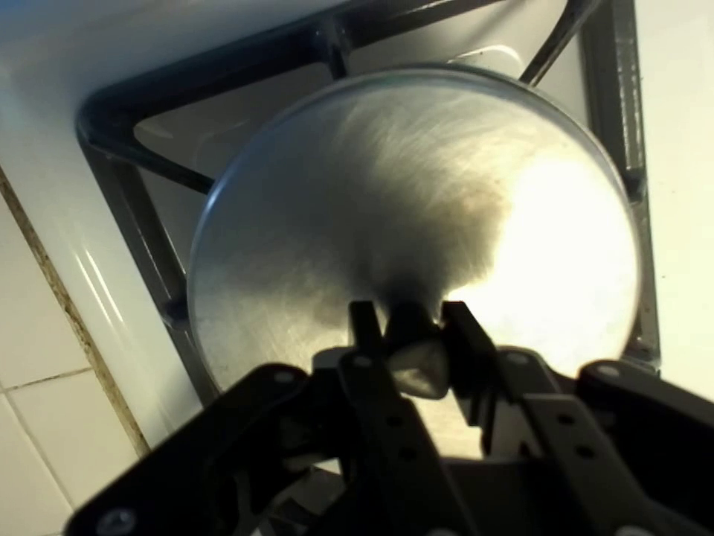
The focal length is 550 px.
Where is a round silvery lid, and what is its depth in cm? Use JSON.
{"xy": [423, 190], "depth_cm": 17.4}
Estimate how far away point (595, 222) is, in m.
0.18
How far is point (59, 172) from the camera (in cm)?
27.7
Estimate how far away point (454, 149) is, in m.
0.17
